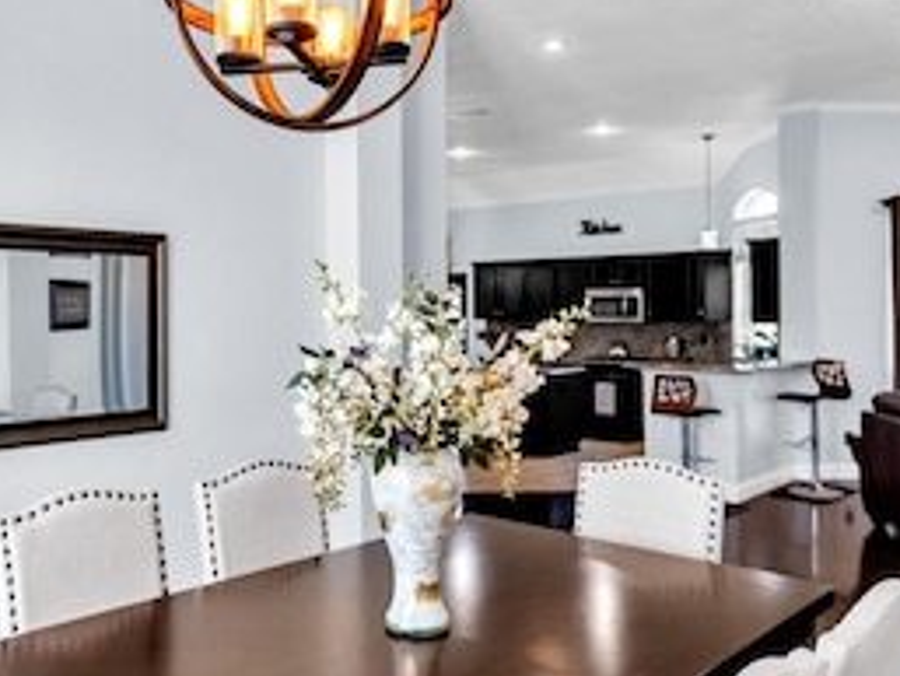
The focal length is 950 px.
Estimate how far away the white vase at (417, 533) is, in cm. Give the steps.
Edge pixels: (417, 453), (417, 639)
True size ~ 34.8 cm
Size in the image = 639 - 453 = 186 px
Depth = focal length * true size / size in the image = 950 * 34.8 / 186 = 177.7 cm
